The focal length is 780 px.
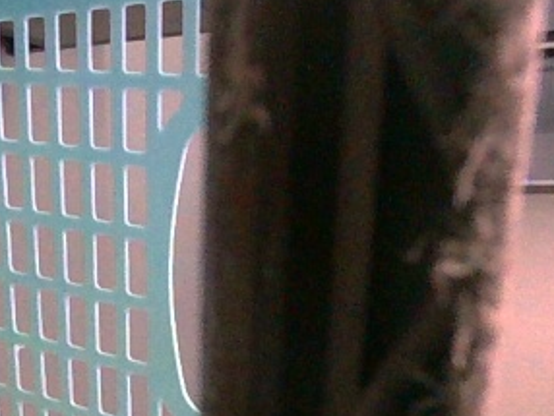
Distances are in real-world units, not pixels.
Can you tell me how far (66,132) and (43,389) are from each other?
113 millimetres

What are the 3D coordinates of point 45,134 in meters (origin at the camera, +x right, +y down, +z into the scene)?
(-0.091, -0.029, 0.303)

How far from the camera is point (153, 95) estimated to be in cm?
27.4

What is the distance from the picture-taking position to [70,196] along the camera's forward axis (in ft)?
0.991

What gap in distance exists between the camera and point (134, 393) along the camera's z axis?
0.302 metres

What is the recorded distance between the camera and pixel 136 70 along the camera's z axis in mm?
285

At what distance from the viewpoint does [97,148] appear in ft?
0.951

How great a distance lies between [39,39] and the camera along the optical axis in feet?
0.991

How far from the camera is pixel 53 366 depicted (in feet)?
1.050

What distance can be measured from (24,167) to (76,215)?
0.031 m

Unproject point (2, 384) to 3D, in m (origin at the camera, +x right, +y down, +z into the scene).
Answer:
(-0.124, 0.079, 0.335)

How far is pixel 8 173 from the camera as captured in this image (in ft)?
1.030

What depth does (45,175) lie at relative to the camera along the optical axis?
0.306 meters

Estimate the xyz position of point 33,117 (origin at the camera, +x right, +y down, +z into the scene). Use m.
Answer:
(-0.097, -0.036, 0.305)
